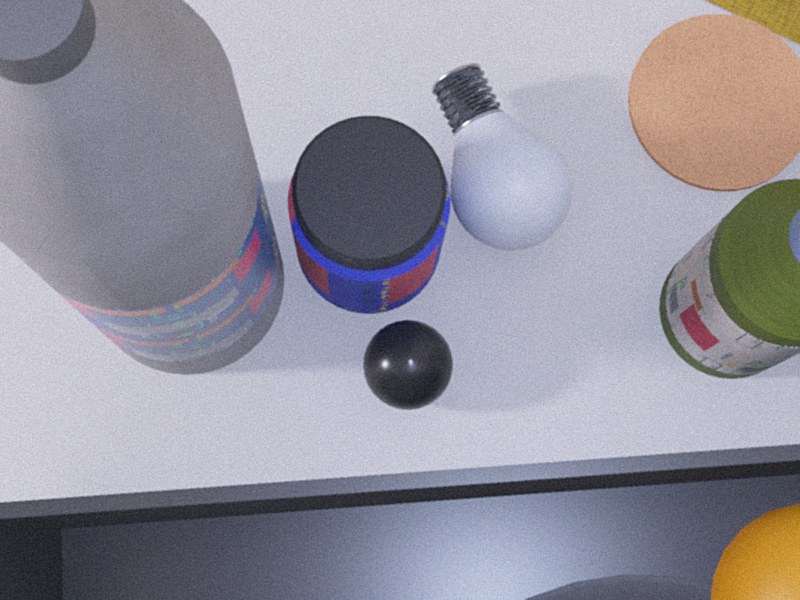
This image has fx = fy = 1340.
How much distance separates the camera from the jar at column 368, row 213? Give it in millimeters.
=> 526 mm
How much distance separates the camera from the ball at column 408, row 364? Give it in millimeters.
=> 573 mm
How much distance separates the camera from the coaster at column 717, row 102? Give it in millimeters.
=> 637 mm
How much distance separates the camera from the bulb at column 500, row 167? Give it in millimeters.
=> 576 mm
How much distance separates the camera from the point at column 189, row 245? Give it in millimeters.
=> 407 mm
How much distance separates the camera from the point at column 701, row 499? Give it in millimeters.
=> 601 mm
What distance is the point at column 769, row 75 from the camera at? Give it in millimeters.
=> 640 mm
